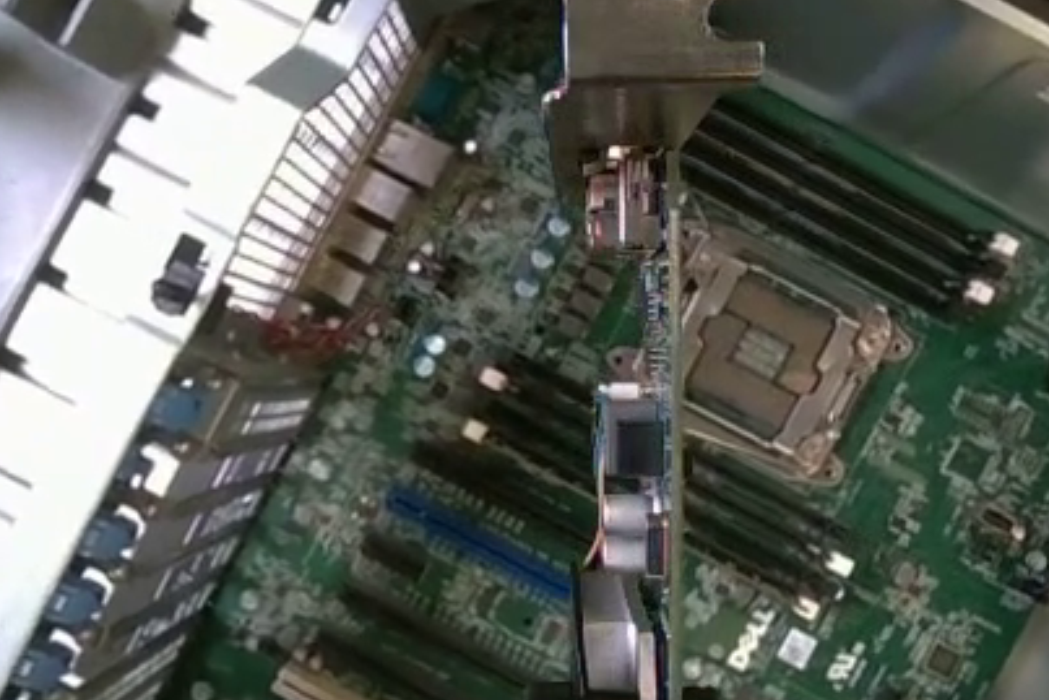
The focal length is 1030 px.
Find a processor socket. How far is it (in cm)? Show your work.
Position in the image: (784, 344)
Endpoints: (734, 447), (812, 274)
Apparent span = sqrt((812 - 734)**2 + (447 - 274)**2) = 190 px
Actual span ~ 7.3 cm
Distance from the camera = focal length * actual span / apparent span = 1030 * 7.3 / 190 = 39.6 cm
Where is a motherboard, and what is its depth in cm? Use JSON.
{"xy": [917, 383], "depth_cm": 39.8}
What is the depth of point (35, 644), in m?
0.280
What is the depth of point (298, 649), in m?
0.398
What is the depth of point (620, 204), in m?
0.165
